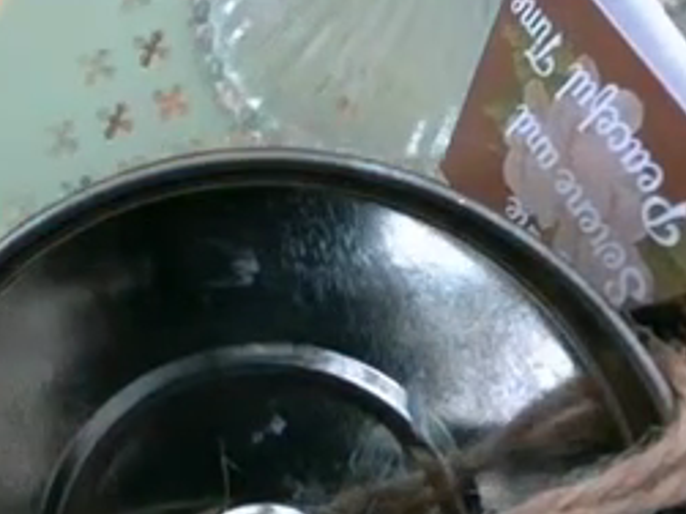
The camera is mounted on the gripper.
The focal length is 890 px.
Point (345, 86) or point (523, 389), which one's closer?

Point (523, 389)

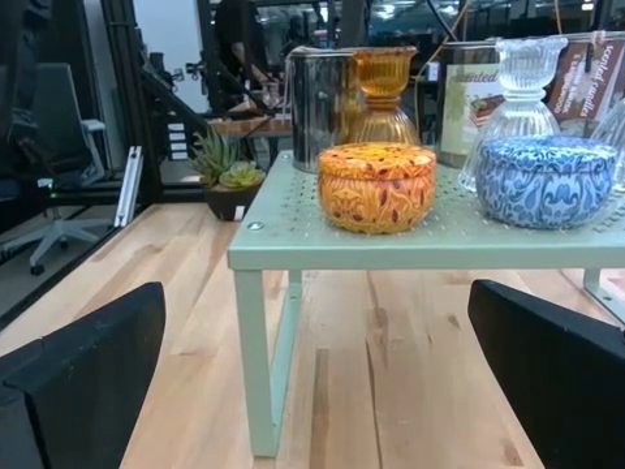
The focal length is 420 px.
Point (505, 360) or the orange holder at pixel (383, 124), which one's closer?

Point (505, 360)

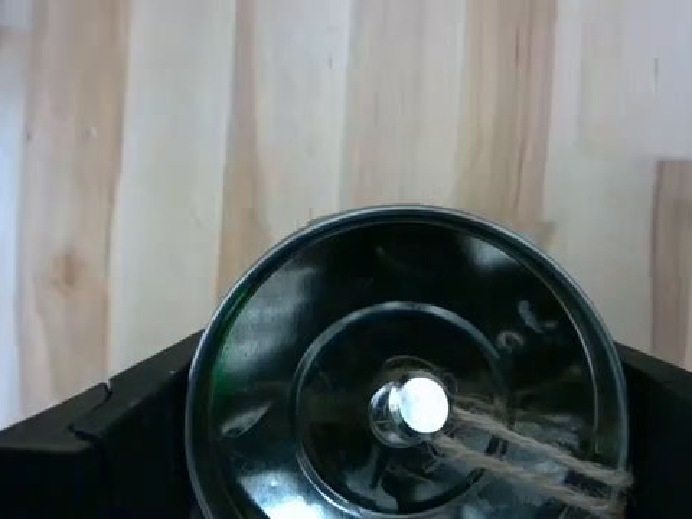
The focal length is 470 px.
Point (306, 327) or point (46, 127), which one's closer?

Point (306, 327)

